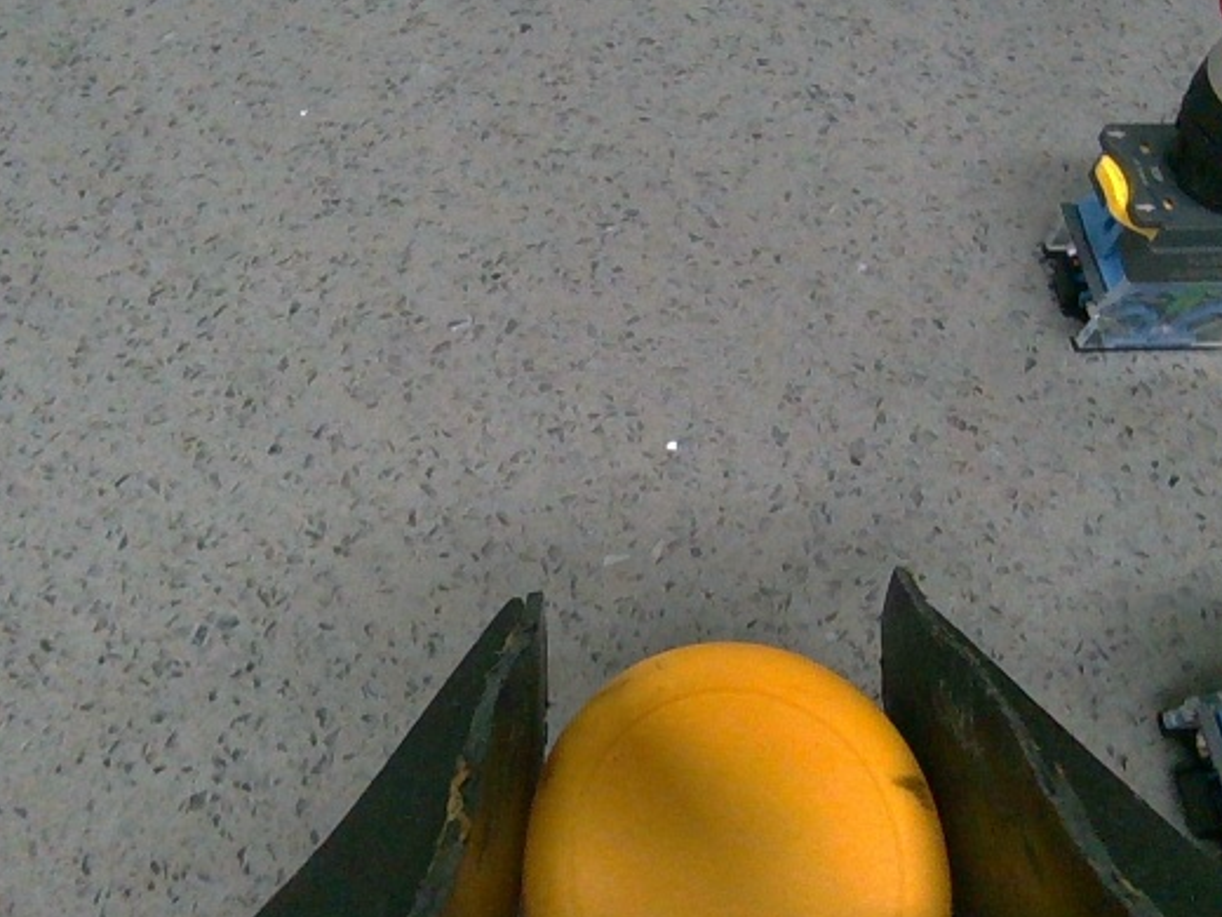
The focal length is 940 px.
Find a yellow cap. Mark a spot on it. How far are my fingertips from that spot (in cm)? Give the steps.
Where the fingertips would meet: at (695, 616), depth ≈ 10.2 cm
Yellow cap: at (736, 817), depth ≈ 7.8 cm
Forward = object depth - fingertip depth = 7.8 - 10.2 = -2.4 cm
Right of the fingertips ≈ 0.1 cm
Down from the fingertips ≈ 1.2 cm
Distance = √(forward² + right² + down²) = √((-2.4)² + 0.1² + 1.2²) = 2.7 cm
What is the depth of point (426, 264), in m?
0.21
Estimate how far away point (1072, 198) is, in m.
0.22
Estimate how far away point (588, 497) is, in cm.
17.9
